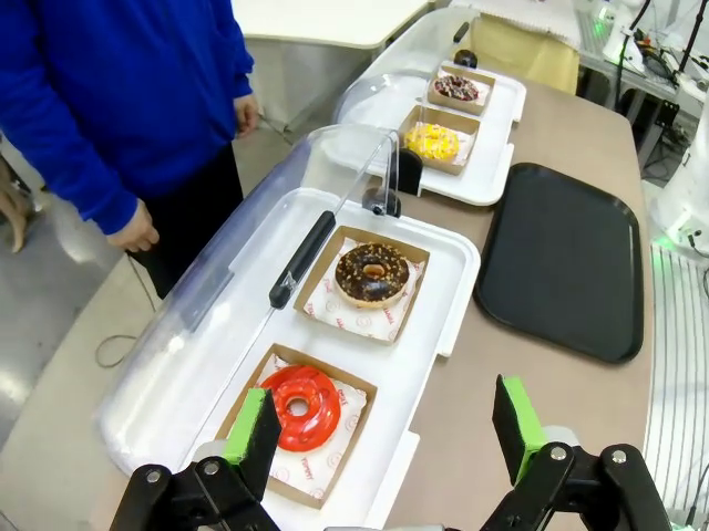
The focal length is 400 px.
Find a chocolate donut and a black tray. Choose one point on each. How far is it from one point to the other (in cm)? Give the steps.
Chocolate donut: pixel (372, 271), depth ≈ 50.8 cm
Black tray: pixel (559, 279), depth ≈ 53.2 cm
Offset in the image plane ≈ 27.5 cm
Depth offset = 53.2 − 50.8 = 2.4 cm
Total distance = √(offset in the image plane² + depth offset²) = √(27.5² + 2.4²) = 27.6 cm
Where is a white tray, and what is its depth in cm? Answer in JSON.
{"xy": [149, 423], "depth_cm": 40.9}
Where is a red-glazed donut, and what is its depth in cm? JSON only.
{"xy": [306, 431], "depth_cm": 38.3}
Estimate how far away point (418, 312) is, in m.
0.498
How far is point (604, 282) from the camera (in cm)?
52.8
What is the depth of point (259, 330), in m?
0.472
